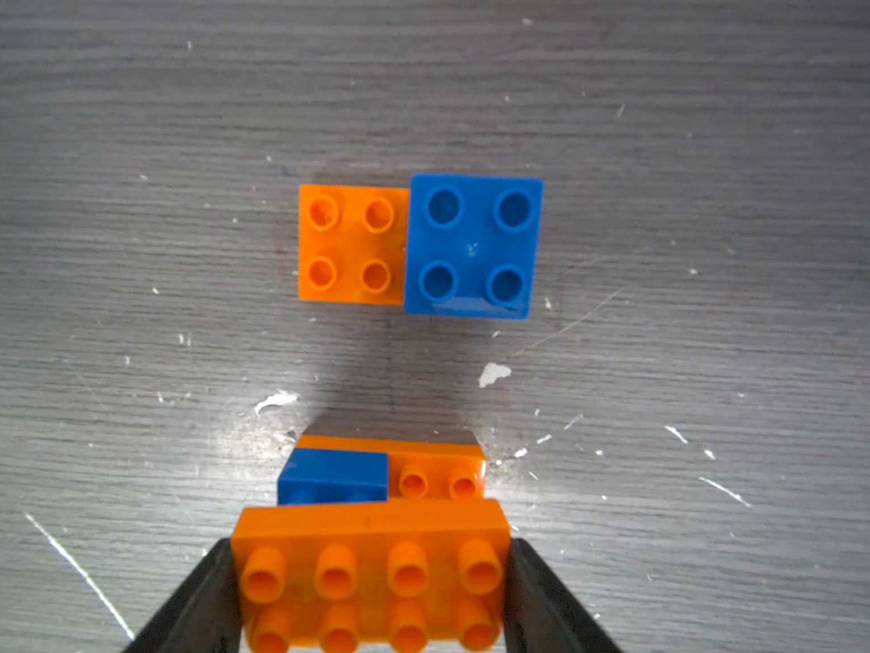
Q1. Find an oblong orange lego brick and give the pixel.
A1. x=369, y=576

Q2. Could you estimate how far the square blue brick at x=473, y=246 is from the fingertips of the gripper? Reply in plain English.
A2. 2.9 inches from the fingertips.

